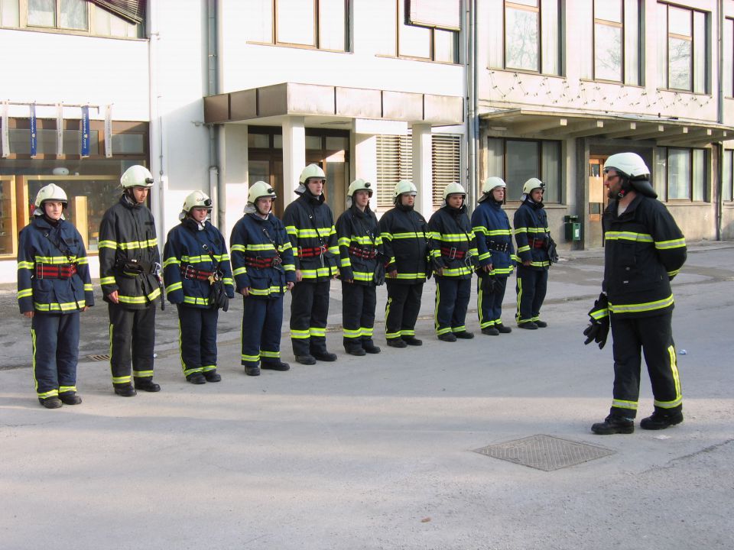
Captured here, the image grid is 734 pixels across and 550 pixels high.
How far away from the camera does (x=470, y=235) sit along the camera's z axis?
439 inches

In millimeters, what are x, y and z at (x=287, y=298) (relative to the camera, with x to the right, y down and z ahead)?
(-1401, 413, 15242)

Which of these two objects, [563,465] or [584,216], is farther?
[584,216]

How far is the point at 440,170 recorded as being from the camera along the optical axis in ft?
71.3

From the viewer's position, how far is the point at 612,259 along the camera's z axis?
6.53 meters

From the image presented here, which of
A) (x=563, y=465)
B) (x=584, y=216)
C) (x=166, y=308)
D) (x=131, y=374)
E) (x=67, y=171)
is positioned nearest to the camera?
(x=563, y=465)

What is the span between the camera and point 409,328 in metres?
10.8

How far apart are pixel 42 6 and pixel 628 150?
685 inches

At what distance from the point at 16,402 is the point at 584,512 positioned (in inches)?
207

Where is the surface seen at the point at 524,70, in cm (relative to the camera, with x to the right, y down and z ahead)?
(430, -557, 2344)

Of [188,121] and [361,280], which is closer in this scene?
[361,280]

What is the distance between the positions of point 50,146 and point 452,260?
8.94m

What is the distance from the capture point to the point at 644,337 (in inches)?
253

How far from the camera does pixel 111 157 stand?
16734mm

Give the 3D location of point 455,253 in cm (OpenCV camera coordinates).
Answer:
(112, -27, 1093)

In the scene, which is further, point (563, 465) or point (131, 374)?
point (131, 374)

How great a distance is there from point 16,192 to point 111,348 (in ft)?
29.8

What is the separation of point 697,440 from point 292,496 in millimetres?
3049

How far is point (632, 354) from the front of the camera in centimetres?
651

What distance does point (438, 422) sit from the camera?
693 cm

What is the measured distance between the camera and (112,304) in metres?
7.98

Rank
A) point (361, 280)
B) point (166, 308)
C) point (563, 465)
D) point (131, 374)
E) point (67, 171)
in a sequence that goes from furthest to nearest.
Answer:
1. point (67, 171)
2. point (166, 308)
3. point (361, 280)
4. point (131, 374)
5. point (563, 465)

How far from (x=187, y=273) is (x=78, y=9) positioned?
32.7ft
